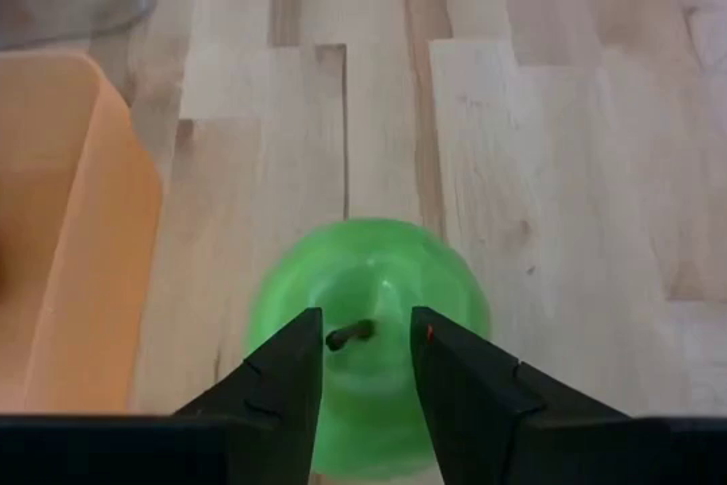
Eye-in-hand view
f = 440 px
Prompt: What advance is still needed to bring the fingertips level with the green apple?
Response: 1.4cm

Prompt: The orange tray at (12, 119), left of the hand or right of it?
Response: Left

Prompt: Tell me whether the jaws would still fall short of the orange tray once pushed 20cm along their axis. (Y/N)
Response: N

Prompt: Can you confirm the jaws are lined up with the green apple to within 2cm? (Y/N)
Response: Y

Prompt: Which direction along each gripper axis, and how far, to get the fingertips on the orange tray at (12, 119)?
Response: Left 15.0cm, up 4.3cm, forward 10.1cm

